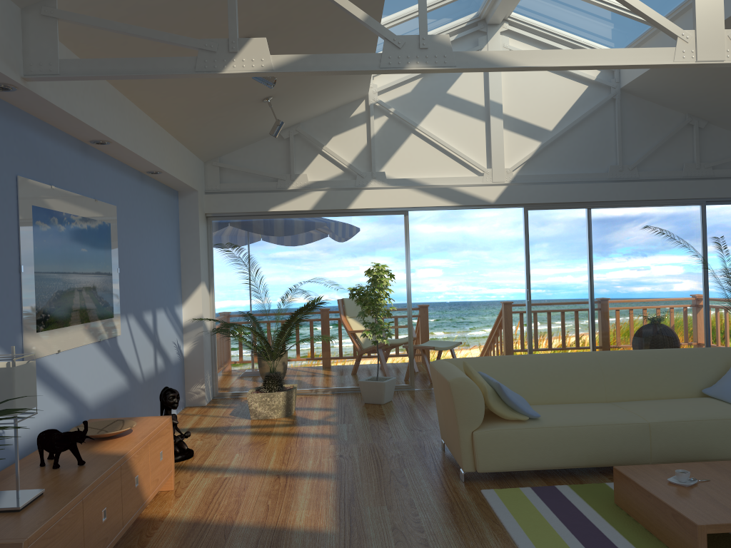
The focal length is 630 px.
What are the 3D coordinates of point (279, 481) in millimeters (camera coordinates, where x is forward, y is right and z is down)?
(3993, -543, 1313)

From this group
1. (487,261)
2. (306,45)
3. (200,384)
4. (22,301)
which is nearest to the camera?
(22,301)

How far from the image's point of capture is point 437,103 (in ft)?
22.9

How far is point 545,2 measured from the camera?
6.42 m

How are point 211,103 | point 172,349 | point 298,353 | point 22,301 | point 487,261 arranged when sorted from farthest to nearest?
point 487,261, point 298,353, point 172,349, point 211,103, point 22,301

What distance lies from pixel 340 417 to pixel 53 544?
3.57 meters

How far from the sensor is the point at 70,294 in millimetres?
3748

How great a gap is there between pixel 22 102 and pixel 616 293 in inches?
238

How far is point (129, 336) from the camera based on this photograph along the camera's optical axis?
4.81 meters

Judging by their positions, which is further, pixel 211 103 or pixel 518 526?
pixel 211 103

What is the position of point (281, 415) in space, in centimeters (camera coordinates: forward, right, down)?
(580, -77, 130)

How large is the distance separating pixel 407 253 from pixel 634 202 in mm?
2586

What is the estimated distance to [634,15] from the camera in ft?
19.8

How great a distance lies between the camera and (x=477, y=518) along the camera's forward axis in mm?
3298

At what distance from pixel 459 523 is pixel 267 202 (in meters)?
4.38

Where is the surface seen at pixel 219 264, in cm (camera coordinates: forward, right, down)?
(690, -159, -11)

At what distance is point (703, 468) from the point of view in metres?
3.32

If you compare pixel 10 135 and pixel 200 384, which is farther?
pixel 200 384

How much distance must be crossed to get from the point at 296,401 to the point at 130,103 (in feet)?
11.2

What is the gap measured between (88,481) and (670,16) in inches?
239

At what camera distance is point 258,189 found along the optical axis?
6.84m

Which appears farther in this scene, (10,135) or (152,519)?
(152,519)

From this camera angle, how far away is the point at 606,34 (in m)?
6.63
